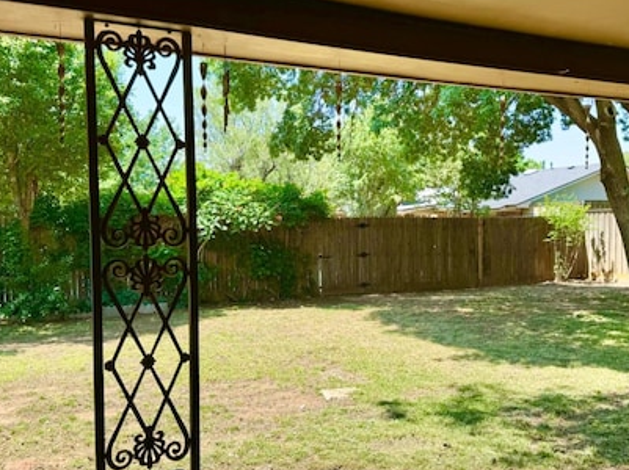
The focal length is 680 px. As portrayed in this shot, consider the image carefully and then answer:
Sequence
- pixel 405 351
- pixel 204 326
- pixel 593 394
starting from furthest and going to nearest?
pixel 204 326
pixel 405 351
pixel 593 394

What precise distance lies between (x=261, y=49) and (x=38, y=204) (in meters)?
7.83

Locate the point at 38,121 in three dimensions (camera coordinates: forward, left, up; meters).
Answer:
(9.74, 3.77, 1.56)

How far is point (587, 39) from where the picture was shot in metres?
2.40

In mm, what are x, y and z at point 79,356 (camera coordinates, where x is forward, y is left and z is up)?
(6600, 2213, -1154)

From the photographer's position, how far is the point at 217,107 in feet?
51.8

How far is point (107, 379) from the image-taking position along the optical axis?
18.7 ft

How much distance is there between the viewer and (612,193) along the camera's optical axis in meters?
8.73

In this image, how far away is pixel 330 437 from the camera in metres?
4.14

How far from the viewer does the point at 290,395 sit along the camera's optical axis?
517 cm

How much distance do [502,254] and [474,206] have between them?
2.18 meters

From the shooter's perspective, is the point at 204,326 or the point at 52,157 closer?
the point at 204,326

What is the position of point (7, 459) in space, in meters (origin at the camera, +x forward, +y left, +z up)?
(3.91, 1.71, -1.26)

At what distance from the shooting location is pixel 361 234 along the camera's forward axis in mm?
11673

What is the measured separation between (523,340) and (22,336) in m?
5.49

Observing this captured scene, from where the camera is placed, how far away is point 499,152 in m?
9.68

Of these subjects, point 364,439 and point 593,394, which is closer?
point 364,439

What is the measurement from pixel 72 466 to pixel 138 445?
90.0 inches

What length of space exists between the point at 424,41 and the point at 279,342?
215 inches

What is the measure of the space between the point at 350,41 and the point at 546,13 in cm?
63

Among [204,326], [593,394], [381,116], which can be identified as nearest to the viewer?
[593,394]

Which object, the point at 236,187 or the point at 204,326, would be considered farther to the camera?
the point at 236,187

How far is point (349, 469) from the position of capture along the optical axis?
142 inches
